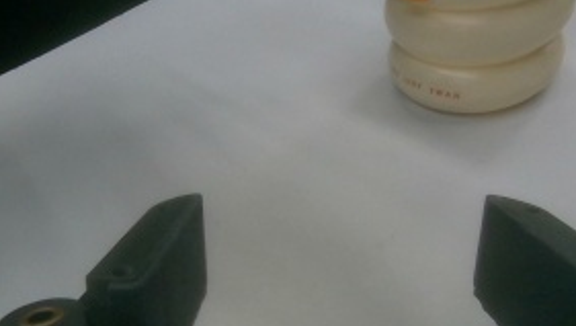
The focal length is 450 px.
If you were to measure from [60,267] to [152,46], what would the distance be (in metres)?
0.248

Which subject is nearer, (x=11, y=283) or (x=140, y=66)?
(x=11, y=283)

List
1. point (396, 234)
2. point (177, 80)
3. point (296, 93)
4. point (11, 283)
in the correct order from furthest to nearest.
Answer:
point (177, 80) > point (296, 93) > point (11, 283) > point (396, 234)

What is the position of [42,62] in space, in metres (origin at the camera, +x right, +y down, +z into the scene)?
(-0.245, -0.100, 0.458)

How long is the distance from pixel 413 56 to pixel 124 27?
335mm

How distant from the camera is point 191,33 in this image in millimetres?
432

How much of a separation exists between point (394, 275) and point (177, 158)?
165mm

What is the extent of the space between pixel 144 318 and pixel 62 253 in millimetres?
220

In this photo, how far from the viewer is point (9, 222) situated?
287 mm

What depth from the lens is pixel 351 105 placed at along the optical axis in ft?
0.974

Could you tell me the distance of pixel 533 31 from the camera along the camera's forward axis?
0.740ft

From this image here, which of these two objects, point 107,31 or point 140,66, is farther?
point 107,31

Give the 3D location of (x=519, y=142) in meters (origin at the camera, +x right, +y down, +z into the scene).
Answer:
(0.127, -0.011, 0.241)

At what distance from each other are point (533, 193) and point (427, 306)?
0.082m

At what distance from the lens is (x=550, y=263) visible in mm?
75

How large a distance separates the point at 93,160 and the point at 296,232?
0.555 ft

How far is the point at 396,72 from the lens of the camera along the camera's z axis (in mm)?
279

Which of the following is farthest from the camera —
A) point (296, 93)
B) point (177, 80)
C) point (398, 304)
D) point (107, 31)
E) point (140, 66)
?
point (107, 31)

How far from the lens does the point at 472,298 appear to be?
0.597 ft

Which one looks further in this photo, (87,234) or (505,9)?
(87,234)

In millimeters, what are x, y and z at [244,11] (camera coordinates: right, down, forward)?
(-41, -146, 442)

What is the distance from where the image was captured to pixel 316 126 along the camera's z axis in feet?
0.949

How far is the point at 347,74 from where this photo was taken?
32.4 centimetres
